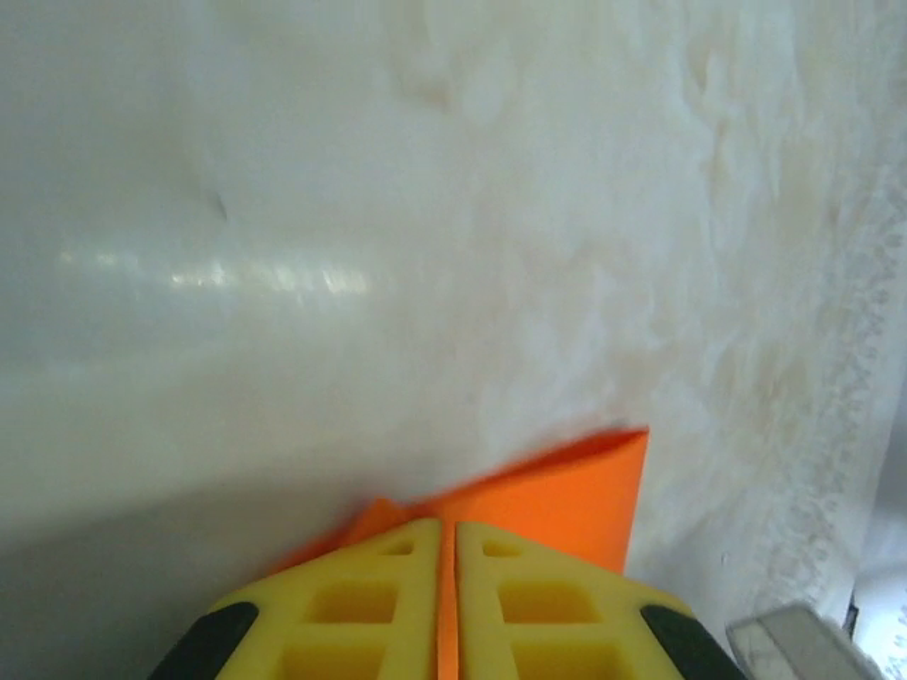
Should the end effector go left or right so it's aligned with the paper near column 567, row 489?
Right
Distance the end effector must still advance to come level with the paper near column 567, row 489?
2.3 cm
